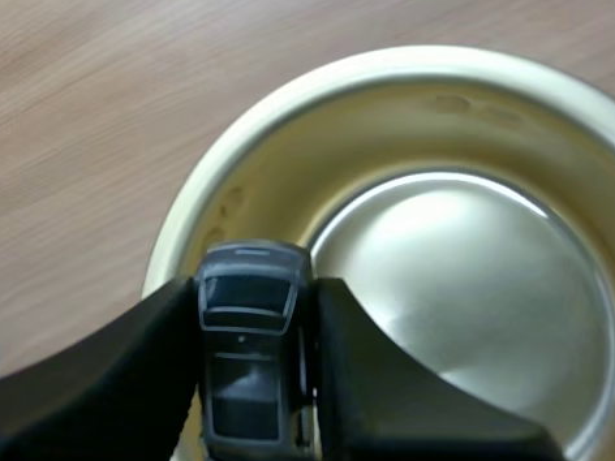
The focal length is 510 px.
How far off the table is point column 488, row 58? 6.7 cm
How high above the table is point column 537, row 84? 6.8 cm
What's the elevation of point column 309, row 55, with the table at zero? 0.0 cm
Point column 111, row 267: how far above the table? 0.0 cm
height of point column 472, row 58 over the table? 6.7 cm
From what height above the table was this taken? 20.4 cm
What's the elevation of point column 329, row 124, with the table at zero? 5.2 cm
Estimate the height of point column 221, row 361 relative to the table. 11.1 cm
